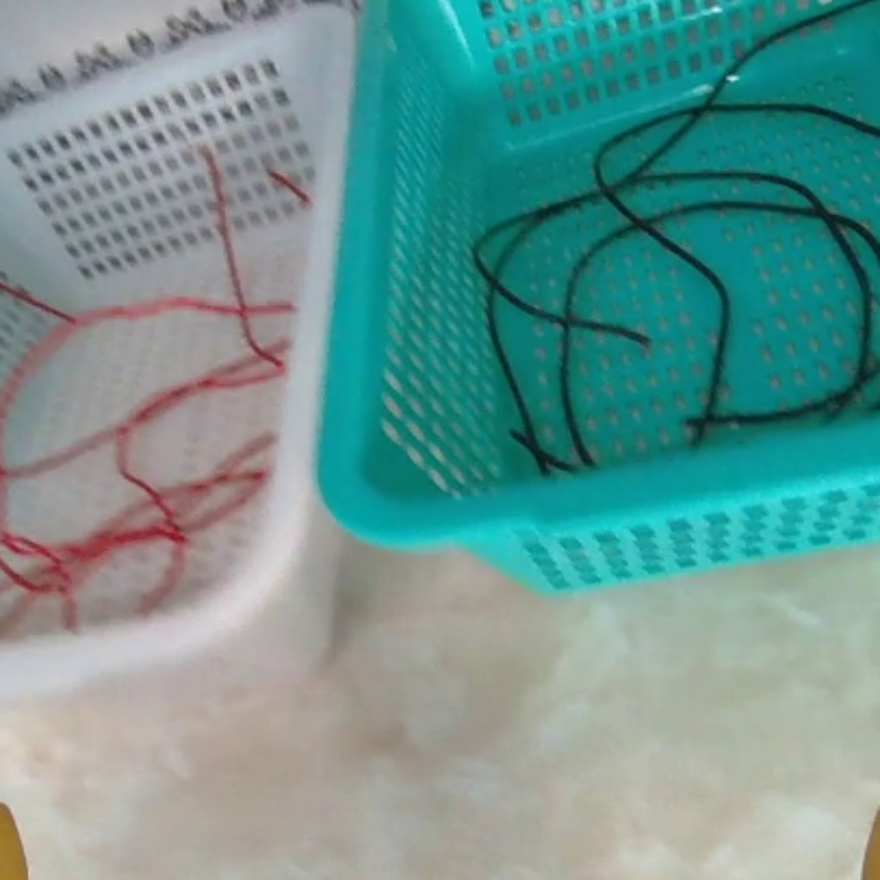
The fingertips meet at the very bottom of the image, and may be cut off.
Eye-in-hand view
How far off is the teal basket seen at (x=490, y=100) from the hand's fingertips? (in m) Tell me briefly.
Close to 0.440m.
